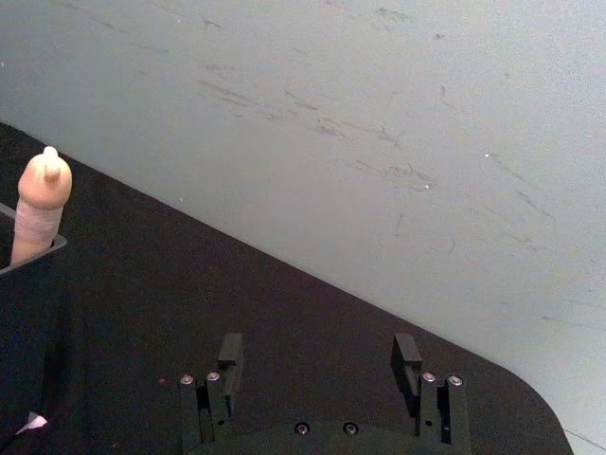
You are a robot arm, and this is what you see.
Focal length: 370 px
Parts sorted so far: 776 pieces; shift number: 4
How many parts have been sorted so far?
776 pieces
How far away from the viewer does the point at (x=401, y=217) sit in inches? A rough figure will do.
~16 inches
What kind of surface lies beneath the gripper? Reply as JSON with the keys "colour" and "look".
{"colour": "black", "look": "plain and dark"}
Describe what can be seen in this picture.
Two black gripper jaws reach over a dark surface next to a scratched grey panel, with a tan, rounded-tipped object sticking out of a dark container at the left.
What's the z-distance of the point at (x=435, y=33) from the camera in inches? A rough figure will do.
~13 inches
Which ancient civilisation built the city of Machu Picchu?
The Inca civilisation built Machu Picchu.
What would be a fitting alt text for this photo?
An open black gripper over a dark surface beside a scuffed grey panel.
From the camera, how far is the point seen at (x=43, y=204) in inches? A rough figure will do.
~6 inches
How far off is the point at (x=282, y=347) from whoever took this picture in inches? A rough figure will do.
~14 inches
